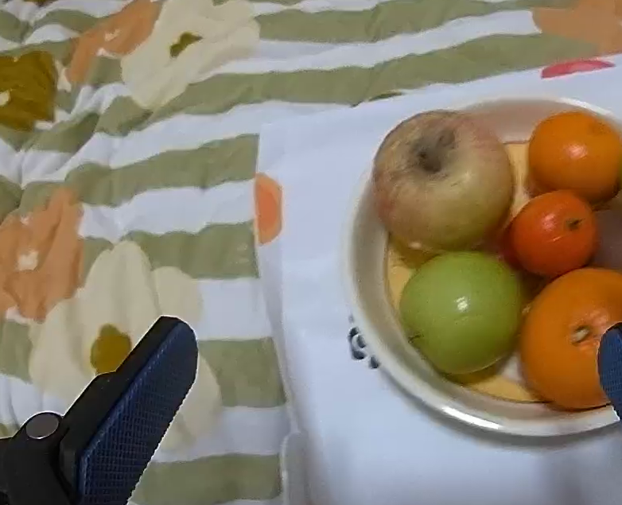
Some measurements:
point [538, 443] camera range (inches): 7.9
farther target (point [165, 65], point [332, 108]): point [165, 65]
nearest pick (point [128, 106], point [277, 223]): point [277, 223]
